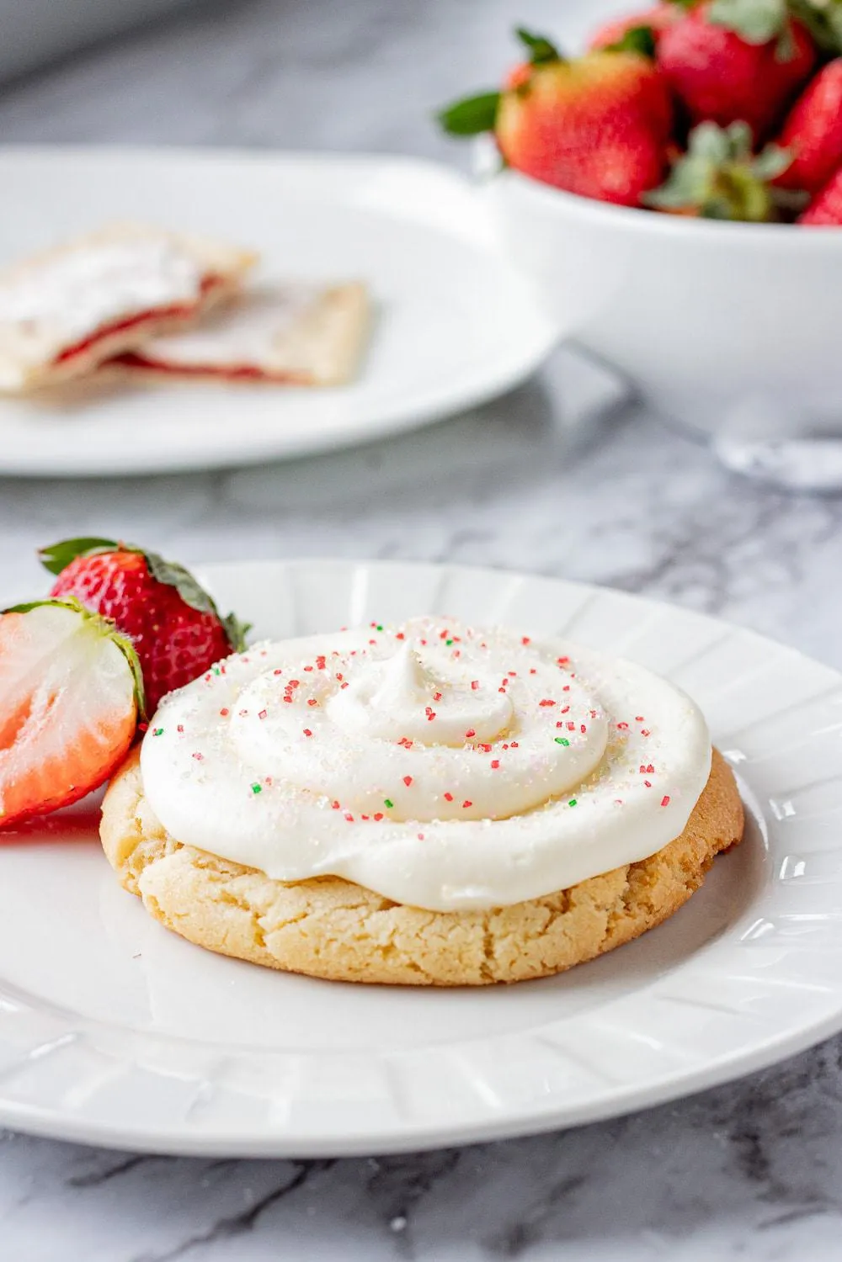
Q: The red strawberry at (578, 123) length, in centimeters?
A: 5.0cm
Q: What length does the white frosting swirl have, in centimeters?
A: 8.9cm
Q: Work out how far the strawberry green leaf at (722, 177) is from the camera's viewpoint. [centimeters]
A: 53.6cm
